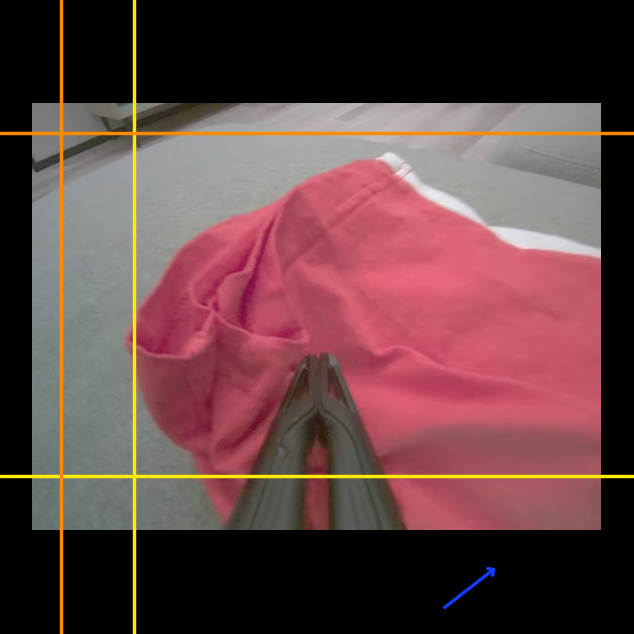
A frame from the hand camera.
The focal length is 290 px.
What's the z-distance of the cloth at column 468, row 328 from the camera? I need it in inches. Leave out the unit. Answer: 3.9
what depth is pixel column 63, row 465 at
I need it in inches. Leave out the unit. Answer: 5.1
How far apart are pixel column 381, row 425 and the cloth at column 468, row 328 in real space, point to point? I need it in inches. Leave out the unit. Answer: 1.8
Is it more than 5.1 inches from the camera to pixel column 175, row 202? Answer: yes
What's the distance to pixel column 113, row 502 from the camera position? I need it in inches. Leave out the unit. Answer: 4.5
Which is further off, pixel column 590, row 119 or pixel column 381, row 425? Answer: pixel column 590, row 119
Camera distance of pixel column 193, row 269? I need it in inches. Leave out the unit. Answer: 3.9
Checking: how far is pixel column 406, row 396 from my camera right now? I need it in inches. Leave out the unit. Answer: 3.5
